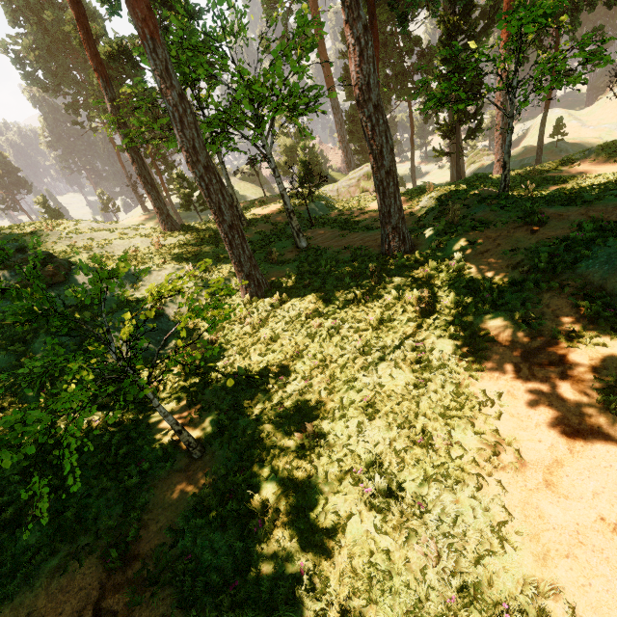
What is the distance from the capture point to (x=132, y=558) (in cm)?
584

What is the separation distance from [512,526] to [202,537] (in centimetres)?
530

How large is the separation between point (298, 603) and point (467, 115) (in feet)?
123

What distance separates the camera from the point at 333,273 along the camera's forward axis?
13.4m

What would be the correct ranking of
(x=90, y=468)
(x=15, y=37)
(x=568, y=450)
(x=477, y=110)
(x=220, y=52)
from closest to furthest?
1. (x=568, y=450)
2. (x=90, y=468)
3. (x=220, y=52)
4. (x=477, y=110)
5. (x=15, y=37)

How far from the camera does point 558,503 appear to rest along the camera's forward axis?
463 cm

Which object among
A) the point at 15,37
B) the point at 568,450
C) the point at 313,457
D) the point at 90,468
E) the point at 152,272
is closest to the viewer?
the point at 568,450

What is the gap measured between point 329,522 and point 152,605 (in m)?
3.21

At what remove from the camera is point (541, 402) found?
19.6ft

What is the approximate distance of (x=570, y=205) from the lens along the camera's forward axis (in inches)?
467

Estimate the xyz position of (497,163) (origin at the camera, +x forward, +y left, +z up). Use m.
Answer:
(27.06, -16.62, 12.73)

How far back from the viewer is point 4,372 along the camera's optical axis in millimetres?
10125

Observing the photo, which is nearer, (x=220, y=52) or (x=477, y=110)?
(x=220, y=52)

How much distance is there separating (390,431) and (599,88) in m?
99.5

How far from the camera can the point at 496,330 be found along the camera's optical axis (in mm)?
7891

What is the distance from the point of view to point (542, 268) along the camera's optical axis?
9.06 meters

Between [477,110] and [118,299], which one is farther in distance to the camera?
[477,110]

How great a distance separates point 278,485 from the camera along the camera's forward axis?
20.3 ft

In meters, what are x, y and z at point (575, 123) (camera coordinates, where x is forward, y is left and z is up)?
(54.53, -47.12, 32.63)

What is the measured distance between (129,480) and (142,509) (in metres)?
0.71

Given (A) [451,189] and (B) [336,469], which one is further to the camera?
(A) [451,189]

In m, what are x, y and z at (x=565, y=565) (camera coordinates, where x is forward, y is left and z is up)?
(4.08, -3.40, -3.40)

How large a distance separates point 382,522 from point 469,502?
1435 mm
